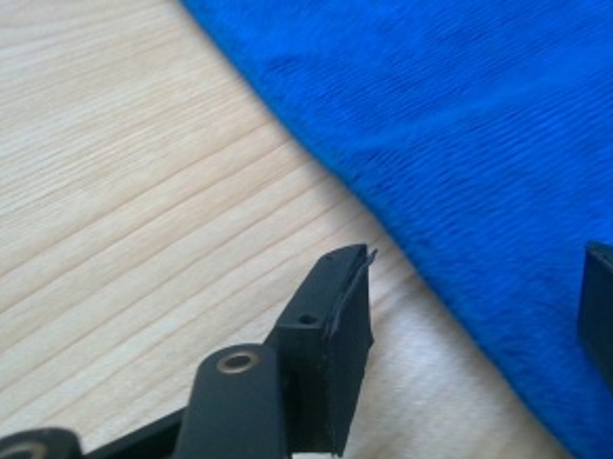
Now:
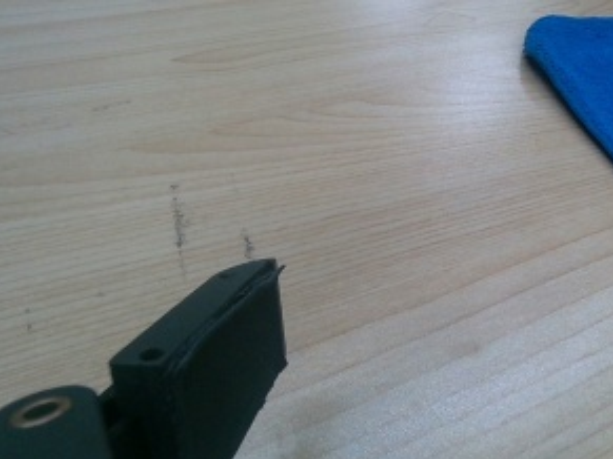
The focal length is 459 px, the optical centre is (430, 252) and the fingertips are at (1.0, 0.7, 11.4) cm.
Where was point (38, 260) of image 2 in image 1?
out of view
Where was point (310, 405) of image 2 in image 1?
out of view
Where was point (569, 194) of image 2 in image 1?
[169, 122]
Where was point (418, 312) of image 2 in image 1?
out of view
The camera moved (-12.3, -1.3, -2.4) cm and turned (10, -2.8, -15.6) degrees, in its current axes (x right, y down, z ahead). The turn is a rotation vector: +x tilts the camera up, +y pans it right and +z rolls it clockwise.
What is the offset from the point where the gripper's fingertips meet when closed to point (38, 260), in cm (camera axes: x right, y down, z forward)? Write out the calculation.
In image 1: out of view, so can't triangulate
Estimated depth ≈ 14.5 cm
Right of the camera = (x − centre x) × depth / focal length = (38 − 430) × 14.5 / 459 = -12.4 cm
Down from the camera = (y − centre y) × depth / focal length = (260 − 252) × 14.5 / 459 = 0.3 cm
Offset = (right, down, depth) − fingertips = (-12.4, 0.3, 14.5) − (1.0, 0.7, 11.4) = (-13.4, -0.4, 3.1) cm
Between the fingers? no
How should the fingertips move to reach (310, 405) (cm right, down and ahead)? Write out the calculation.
In image 1: out of view, so can't triangulate
Estimated depth ≈ 12.7 cm
Right of the camera = (x − centre x) × depth / focal length = (310 − 430) × 12.7 / 459 = -3.3 cm
Down from the camera = (y − centre y) × depth / focal length = (405 − 252) × 12.7 / 459 = 4.2 cm
Offset = (right, down, depth) − fingertips = (-3.3, 4.2, 12.7) − (1.0, 0.7, 11.4) = (-4.3, 3.5, 1.3) cm
Between the fingers? no
